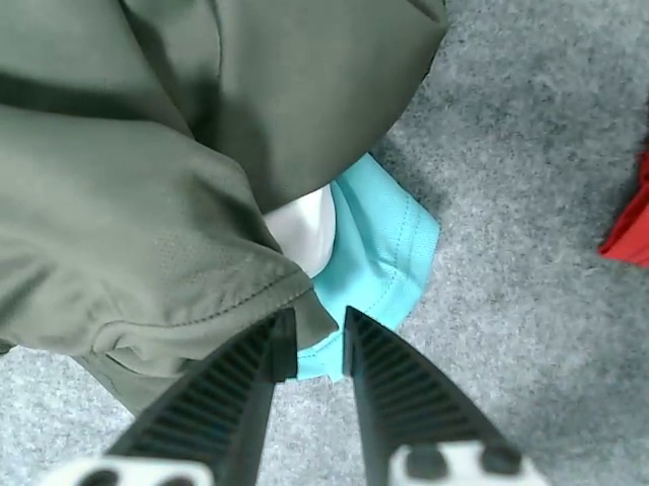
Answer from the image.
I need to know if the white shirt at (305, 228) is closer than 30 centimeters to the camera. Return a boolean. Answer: True
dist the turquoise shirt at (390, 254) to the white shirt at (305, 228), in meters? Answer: 0.047
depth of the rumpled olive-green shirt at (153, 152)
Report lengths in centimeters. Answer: 11.8
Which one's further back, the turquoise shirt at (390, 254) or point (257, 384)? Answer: turquoise shirt at (390, 254)
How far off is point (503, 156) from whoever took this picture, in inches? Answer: 8.5
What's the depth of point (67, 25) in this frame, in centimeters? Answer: 12.7
